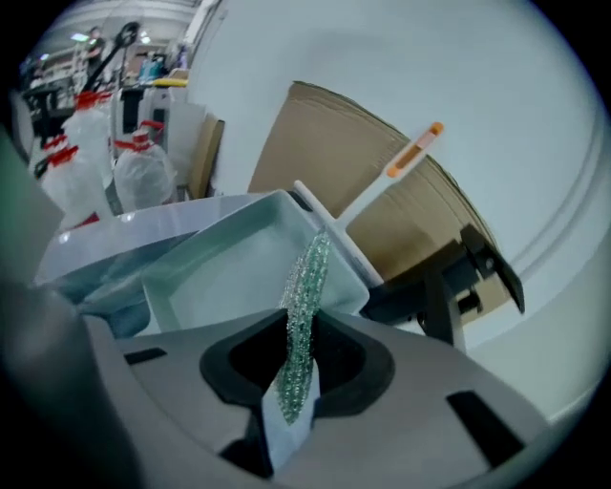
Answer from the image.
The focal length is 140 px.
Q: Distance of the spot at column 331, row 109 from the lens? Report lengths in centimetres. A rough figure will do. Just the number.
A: 23
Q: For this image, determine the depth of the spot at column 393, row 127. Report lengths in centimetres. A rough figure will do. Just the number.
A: 18
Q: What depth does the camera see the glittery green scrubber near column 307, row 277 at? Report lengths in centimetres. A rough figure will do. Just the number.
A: 10
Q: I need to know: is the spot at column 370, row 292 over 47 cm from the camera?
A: No
